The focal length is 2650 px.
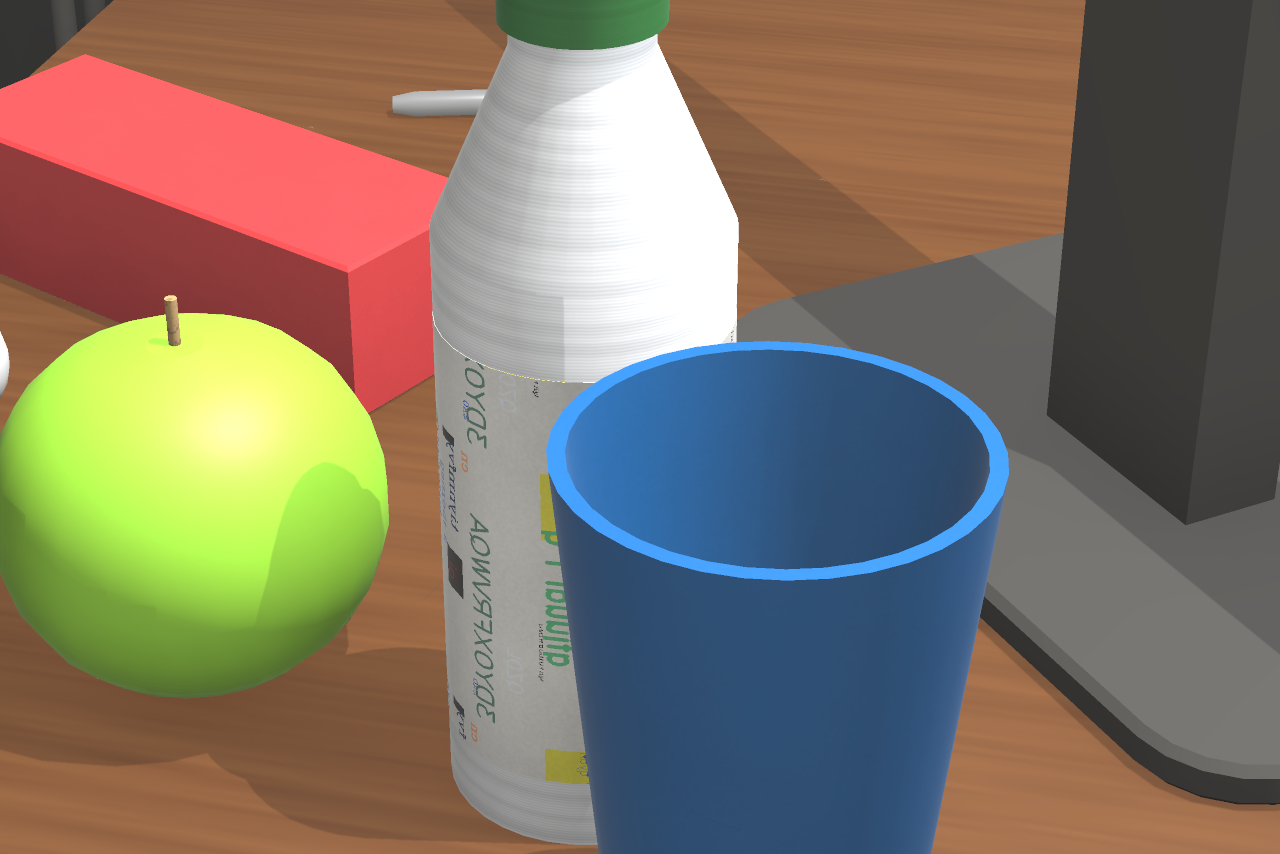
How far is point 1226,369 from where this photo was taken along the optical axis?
578 mm

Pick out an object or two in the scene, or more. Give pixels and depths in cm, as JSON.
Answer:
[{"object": "bottle", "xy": [528, 320], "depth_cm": 45.7}]

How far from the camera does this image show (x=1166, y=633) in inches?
22.00

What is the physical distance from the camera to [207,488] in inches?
20.08

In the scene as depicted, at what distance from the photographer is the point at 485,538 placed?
0.49 m

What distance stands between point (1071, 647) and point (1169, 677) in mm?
21

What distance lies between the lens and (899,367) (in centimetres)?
44.7

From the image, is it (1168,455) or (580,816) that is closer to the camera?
(580,816)

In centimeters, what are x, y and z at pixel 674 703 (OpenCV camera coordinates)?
(0.5, 4.3, 41.1)

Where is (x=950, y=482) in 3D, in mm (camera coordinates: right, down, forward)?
(52, 9, 441)

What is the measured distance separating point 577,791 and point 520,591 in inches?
1.80

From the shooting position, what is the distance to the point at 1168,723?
532 millimetres

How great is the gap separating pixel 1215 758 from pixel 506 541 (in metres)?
0.15

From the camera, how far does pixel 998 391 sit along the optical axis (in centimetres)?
64.7

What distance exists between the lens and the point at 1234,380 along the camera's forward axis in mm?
581

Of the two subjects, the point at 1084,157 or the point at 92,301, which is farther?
the point at 92,301

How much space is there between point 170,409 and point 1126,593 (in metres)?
0.21

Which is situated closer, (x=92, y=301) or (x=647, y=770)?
(x=647, y=770)
